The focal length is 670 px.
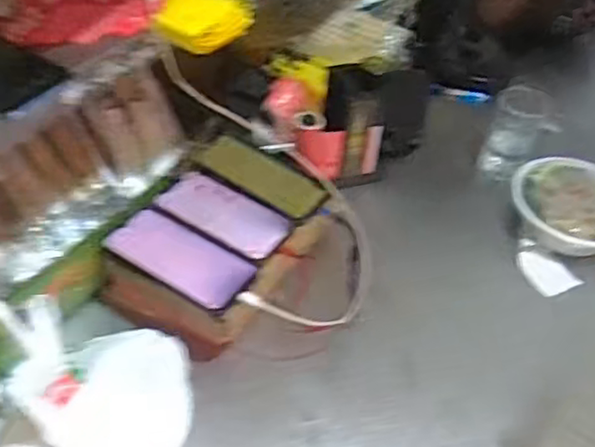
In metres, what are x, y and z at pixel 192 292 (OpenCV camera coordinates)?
(-0.106, 0.069, 0.677)

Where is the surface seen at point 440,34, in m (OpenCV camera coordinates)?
(0.261, -0.345, 1.228)

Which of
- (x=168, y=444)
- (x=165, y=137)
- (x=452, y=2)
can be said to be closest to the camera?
(x=168, y=444)

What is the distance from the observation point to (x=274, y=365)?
28.97 inches

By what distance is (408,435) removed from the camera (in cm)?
70.1

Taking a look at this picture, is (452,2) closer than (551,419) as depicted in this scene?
No

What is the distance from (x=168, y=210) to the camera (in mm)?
734

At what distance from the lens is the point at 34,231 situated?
2.465ft

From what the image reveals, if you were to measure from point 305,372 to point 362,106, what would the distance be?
0.340 meters

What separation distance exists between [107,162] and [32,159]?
0.085 meters

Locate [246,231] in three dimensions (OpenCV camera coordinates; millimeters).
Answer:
(-55, 8, 722)

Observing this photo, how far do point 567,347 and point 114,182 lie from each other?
0.573 m

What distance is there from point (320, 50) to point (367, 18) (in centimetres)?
11.8

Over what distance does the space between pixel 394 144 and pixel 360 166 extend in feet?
0.331

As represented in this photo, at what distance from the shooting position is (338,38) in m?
1.086

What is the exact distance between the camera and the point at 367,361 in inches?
29.60

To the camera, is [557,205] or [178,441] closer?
[178,441]

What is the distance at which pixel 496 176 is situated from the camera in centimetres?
96.9

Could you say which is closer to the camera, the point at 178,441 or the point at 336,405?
the point at 178,441

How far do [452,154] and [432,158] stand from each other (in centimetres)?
3.0

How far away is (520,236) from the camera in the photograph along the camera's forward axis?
0.897 meters

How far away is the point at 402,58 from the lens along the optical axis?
1107mm

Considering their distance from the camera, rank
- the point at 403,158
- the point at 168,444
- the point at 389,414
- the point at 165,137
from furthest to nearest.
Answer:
the point at 403,158
the point at 165,137
the point at 389,414
the point at 168,444
